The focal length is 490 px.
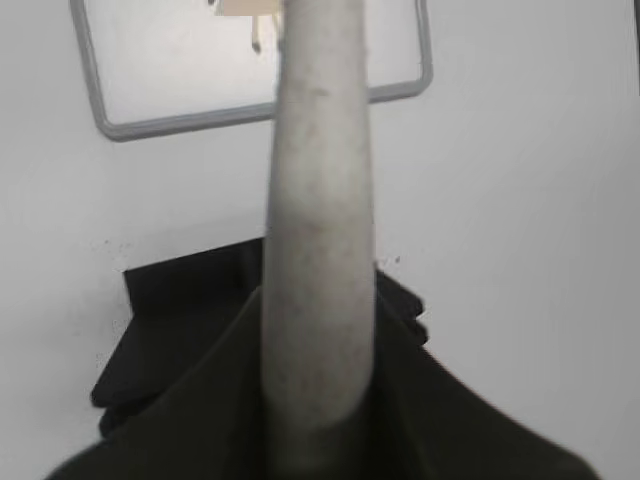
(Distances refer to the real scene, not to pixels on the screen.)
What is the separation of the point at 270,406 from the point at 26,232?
0.290 metres

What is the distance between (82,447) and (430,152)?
0.316 metres

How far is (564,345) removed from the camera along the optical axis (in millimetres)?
404

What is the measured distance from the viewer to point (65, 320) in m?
0.322

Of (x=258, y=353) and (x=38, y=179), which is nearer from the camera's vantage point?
(x=258, y=353)

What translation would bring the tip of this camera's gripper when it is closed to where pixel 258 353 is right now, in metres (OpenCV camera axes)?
(-0.010, -0.002, -0.034)

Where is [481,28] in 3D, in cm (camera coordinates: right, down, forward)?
(11.4, -13.9, 35.5)

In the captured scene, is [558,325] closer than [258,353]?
No

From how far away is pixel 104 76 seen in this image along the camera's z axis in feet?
1.001

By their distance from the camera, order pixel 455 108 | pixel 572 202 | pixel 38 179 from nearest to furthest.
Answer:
pixel 38 179 → pixel 455 108 → pixel 572 202

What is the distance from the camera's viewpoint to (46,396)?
324 mm

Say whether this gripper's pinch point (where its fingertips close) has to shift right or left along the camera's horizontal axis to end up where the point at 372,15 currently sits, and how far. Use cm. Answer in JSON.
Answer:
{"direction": "right", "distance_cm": 3.5}

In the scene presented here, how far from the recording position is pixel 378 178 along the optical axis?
1.162 feet

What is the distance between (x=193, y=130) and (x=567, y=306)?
320 millimetres

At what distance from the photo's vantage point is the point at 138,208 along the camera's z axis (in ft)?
1.059

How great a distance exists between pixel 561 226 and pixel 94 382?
36.1cm

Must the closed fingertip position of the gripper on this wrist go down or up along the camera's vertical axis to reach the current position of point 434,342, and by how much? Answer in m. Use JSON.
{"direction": "down", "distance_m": 0.068}

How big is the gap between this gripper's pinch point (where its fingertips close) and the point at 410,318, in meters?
0.135

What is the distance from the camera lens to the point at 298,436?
0.259 feet

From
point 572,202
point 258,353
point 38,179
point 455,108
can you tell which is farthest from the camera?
point 572,202

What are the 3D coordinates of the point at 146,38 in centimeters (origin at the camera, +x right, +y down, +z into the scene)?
(-10.9, -11.4, 30.7)

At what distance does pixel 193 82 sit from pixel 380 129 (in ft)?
0.429

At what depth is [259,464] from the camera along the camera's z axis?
0.084 meters

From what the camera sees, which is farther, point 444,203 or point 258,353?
point 444,203

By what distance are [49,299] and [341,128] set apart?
0.307 m

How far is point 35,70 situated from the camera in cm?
30.1

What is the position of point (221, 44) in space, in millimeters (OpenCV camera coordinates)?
(-65, -114, 316)
